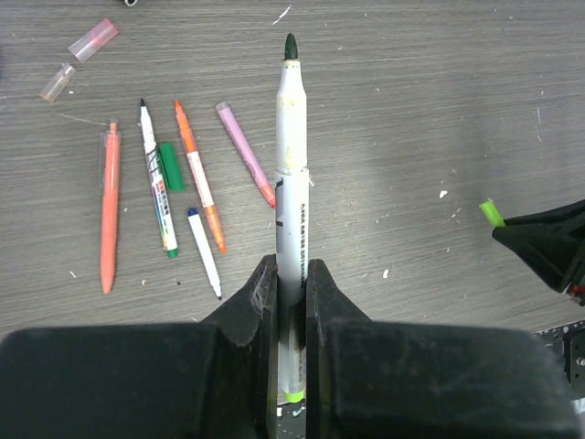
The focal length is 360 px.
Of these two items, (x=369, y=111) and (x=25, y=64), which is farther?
(x=369, y=111)

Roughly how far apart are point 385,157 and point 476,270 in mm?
174

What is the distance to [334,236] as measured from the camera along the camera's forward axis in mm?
357

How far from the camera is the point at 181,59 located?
302 millimetres

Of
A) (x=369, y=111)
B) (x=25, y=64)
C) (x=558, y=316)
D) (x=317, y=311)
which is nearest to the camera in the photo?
(x=317, y=311)

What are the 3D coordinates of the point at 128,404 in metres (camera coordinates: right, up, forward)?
(-0.014, -0.016, 0.031)

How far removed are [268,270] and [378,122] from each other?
0.906 feet

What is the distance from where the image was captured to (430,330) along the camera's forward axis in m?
0.04

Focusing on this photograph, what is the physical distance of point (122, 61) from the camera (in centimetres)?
29.1

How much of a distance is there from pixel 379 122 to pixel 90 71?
26.1cm

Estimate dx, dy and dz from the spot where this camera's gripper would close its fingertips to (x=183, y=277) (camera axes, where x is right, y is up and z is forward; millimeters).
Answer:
(-97, -34, 174)

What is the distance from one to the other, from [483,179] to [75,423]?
438mm

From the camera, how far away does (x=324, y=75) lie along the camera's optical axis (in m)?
0.34

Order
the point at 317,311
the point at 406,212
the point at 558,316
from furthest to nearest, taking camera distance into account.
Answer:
the point at 558,316 → the point at 406,212 → the point at 317,311

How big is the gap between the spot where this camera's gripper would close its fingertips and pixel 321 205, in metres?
0.20

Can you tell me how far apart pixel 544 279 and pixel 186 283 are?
33.2cm

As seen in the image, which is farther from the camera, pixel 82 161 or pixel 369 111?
pixel 369 111

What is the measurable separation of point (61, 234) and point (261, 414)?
284 millimetres

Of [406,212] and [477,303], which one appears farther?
[477,303]

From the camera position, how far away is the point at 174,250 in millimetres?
310

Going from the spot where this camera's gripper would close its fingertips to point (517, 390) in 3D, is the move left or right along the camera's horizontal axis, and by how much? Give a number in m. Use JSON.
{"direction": "right", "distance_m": 0.022}

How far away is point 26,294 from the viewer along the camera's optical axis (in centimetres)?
29.2

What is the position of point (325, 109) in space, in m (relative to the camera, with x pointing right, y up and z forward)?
(0.031, 0.106, 0.341)

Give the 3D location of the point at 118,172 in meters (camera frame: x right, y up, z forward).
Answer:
(-0.145, 0.040, 0.296)

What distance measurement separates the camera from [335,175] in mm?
350

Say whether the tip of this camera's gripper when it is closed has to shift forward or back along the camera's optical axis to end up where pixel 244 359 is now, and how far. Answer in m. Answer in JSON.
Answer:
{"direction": "back", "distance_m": 0.090}

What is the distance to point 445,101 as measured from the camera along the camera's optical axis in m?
0.37
